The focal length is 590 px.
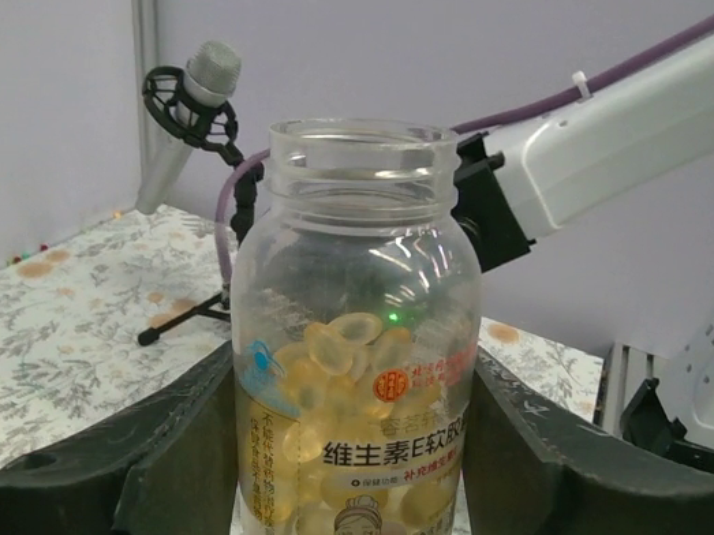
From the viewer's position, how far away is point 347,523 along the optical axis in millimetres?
112

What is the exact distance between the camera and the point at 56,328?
641 mm

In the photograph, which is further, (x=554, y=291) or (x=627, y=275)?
(x=554, y=291)

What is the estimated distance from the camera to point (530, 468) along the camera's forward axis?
0.08 meters

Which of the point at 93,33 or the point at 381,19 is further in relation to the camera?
the point at 93,33

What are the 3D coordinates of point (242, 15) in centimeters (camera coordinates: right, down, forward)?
(-15.3, -33.6, 79.1)

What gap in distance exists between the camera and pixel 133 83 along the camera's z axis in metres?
0.87

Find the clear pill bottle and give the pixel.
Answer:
(358, 303)

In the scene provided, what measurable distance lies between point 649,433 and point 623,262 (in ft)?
1.13

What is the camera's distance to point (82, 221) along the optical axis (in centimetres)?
86.1

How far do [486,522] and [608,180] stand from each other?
0.821 ft

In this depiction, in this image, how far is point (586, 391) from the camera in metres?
0.66

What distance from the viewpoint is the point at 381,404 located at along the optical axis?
0.340 ft

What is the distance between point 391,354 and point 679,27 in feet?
2.12

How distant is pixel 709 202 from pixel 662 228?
55 mm

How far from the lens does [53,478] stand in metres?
0.06

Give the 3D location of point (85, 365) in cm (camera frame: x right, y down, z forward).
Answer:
(-27.8, 10.0, 59.7)
